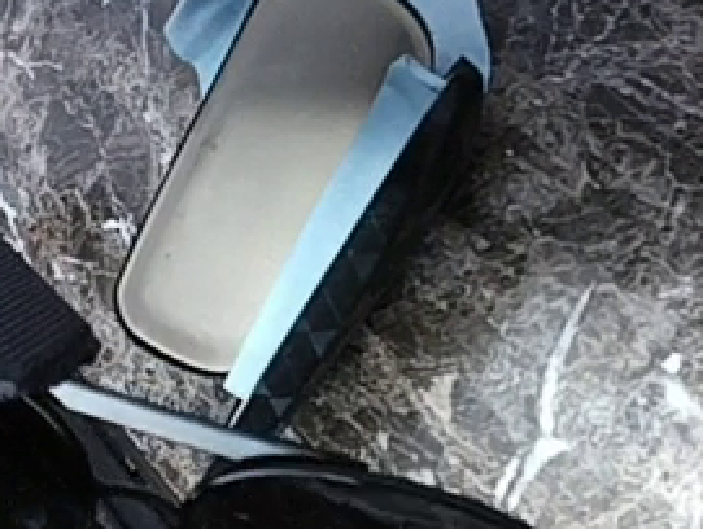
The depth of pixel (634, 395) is 22.4 cm.
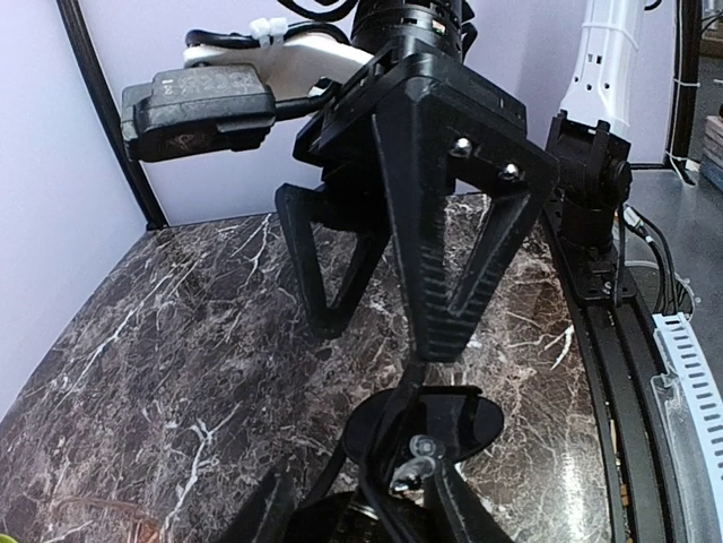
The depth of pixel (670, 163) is 49.0 cm.
